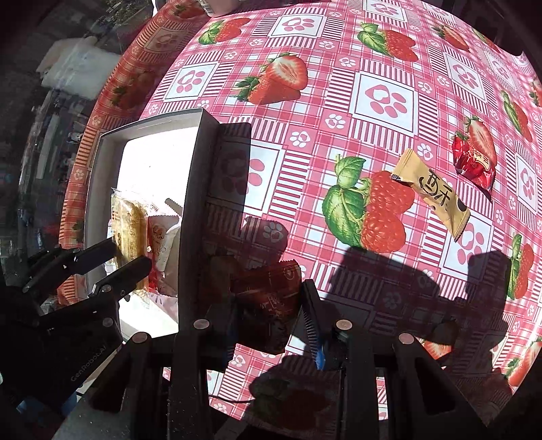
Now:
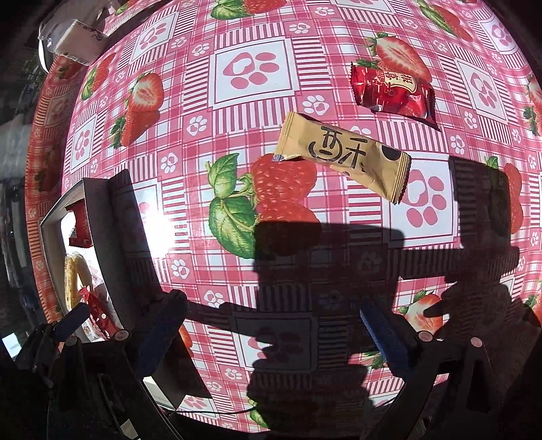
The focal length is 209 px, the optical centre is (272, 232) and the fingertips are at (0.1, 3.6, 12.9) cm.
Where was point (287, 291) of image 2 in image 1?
[363, 282]
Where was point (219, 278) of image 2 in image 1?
[311, 252]
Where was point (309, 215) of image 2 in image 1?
[401, 227]
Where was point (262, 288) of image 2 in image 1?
[345, 273]
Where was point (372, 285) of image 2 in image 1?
[422, 297]
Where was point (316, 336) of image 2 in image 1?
[368, 329]
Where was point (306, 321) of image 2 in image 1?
[366, 313]
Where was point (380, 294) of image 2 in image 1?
[425, 307]
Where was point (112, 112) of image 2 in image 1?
[242, 69]
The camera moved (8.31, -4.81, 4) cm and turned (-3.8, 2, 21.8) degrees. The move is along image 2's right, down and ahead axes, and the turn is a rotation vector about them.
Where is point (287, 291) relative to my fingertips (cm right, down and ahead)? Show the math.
In image 1: (363, 282)
Lens distortion: too large to triangulate
Depth ~ 15.0 cm
Right of the camera ~ 1.1 cm
Down from the camera ~ 4.4 cm
From the fingertips = (right, down, depth) - fingertips = (1.1, 4.4, 15.0) - (0.1, 3.6, 12.9) = (1.0, 0.8, 2.1) cm
Would closing now pinch that exact spot? no
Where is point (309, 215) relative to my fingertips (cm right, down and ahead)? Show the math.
In image 1: (401, 227)
Lens distortion: too large to triangulate
Depth ~ 13.7 cm
Right of the camera = (x - centre x) * depth / focal length = (309 - 272) * 13.7 / 209 = 2.4 cm
Down from the camera = (y - centre y) * depth / focal length = (215 - 232) * 13.7 / 209 = -1.1 cm
From the fingertips = (right, down, depth) - fingertips = (2.4, -1.1, 13.7) - (0.1, 3.6, 12.9) = (2.3, -4.7, 0.8) cm
Would closing now pinch that exact spot? no
